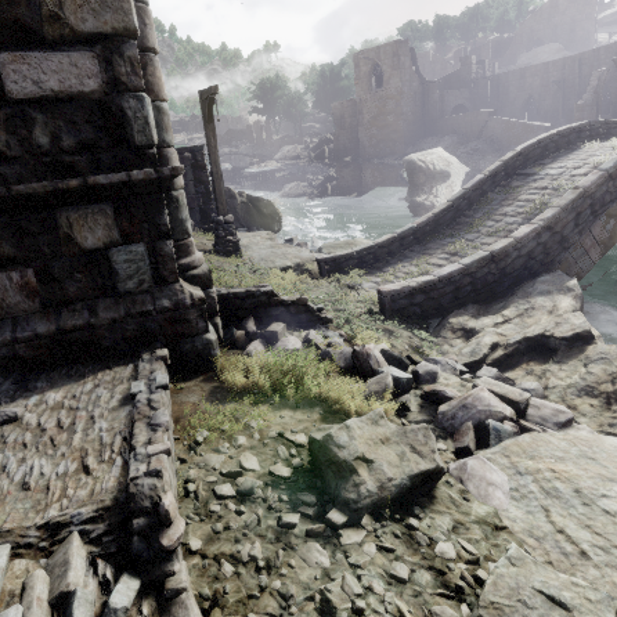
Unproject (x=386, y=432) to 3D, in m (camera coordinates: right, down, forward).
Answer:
(0.76, 1.21, 4.65)

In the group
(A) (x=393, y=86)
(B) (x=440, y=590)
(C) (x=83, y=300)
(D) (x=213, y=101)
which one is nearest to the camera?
(B) (x=440, y=590)

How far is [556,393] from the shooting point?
23.0ft

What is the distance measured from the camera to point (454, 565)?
360 cm

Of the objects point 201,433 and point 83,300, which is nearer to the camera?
point 201,433

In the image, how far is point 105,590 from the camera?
3.05 m

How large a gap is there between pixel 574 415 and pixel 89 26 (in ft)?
25.2

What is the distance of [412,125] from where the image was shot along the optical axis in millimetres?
46842

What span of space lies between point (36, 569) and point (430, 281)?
8.62m

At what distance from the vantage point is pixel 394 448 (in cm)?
453

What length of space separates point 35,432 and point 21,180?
2.93 meters

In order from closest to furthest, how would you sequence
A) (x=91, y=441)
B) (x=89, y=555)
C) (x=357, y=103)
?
(x=89, y=555) → (x=91, y=441) → (x=357, y=103)

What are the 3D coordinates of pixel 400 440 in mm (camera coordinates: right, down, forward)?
(890, 1276, 4621)

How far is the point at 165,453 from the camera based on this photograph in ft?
12.1

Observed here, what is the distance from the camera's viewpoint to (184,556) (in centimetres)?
354

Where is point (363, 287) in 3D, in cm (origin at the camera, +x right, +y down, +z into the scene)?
(146, -65, 1227)

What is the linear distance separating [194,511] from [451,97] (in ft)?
176

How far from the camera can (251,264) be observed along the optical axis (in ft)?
40.9

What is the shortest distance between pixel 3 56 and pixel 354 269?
34.1ft

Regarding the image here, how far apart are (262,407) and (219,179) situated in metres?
8.95

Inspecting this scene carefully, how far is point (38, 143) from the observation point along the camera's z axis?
4905 millimetres

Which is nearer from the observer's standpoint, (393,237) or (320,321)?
(320,321)

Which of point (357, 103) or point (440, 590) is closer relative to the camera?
point (440, 590)
